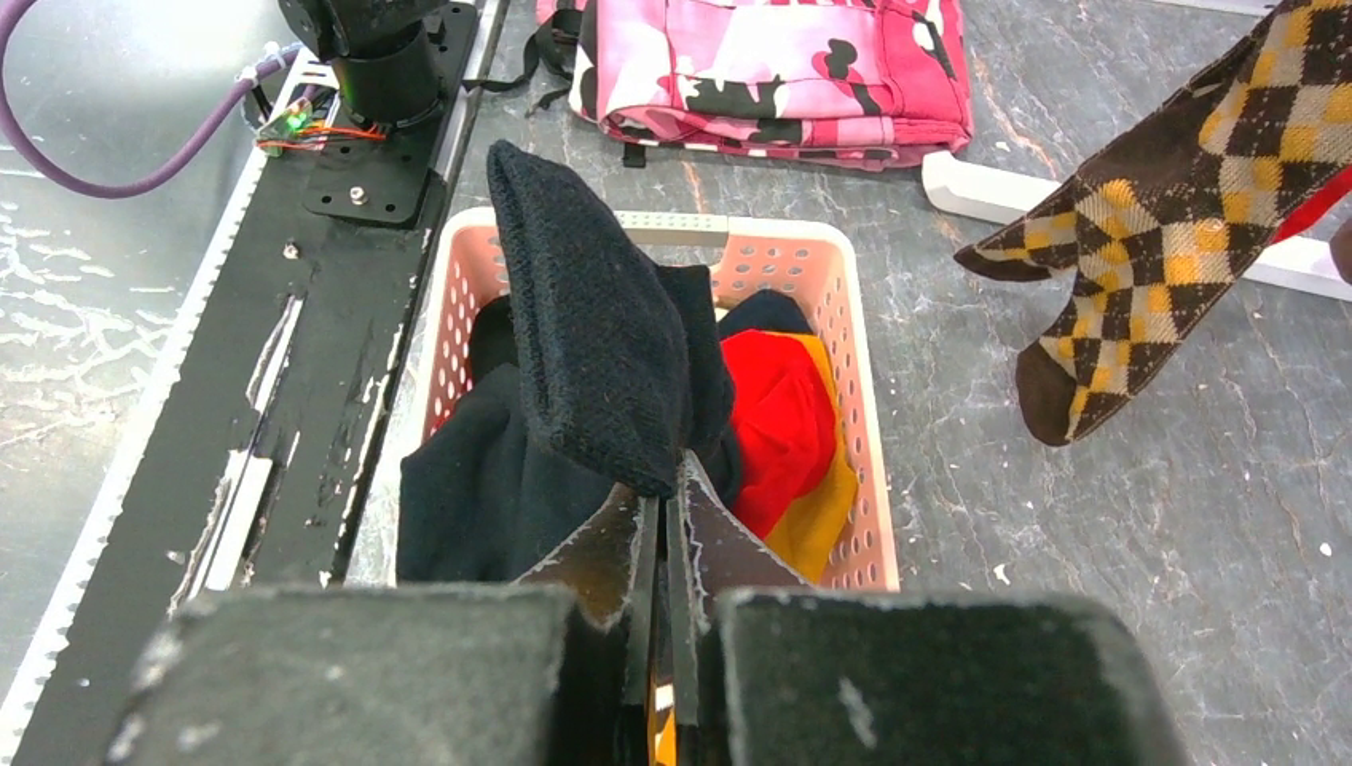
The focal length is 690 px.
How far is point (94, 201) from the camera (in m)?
0.42
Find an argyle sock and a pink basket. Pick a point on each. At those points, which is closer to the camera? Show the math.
Argyle sock: pixel (1161, 219), depth: about 27.6 cm
Pink basket: pixel (791, 256), depth: about 37.1 cm
Comparison: 27.6 < 37.1
Closer: argyle sock
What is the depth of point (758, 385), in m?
0.34
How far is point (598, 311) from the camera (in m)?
0.10
